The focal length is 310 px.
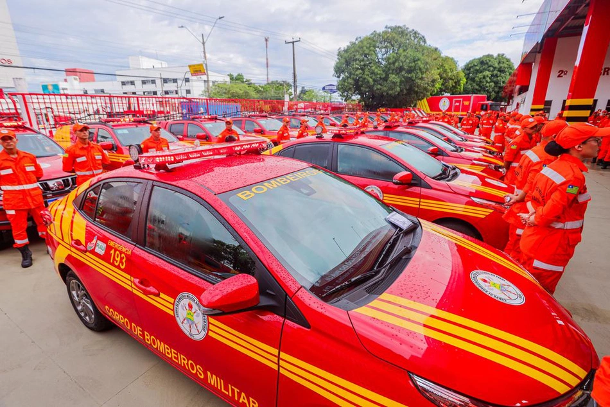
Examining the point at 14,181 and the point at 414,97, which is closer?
the point at 14,181

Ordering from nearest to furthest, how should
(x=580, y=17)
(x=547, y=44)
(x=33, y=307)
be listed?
1. (x=33, y=307)
2. (x=580, y=17)
3. (x=547, y=44)

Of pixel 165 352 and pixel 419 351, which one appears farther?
pixel 165 352

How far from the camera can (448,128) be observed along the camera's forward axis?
10.3 m

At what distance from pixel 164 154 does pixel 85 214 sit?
3.42ft

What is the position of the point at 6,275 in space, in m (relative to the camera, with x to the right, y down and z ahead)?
(-3.78, 0.91, 3.92)

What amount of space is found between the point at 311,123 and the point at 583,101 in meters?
9.63

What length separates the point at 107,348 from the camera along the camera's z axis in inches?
107

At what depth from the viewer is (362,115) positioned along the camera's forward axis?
62.3ft

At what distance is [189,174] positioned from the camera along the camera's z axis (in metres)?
2.11

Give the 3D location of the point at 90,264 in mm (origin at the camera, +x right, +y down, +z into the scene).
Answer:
(-1709, 488, 2471)

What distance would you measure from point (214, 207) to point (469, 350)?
1.43m

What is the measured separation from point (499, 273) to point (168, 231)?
210 centimetres

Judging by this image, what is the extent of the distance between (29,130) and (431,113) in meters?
32.1

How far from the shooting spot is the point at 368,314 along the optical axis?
55.7 inches

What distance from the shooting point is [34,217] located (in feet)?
14.4

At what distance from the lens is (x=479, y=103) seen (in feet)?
106

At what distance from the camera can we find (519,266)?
218cm

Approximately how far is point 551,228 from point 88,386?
3.95m

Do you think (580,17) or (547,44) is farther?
(547,44)

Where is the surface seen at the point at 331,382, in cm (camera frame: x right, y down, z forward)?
(12, 78, 134)

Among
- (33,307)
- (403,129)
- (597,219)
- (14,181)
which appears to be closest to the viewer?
(33,307)

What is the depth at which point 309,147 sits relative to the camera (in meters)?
4.66
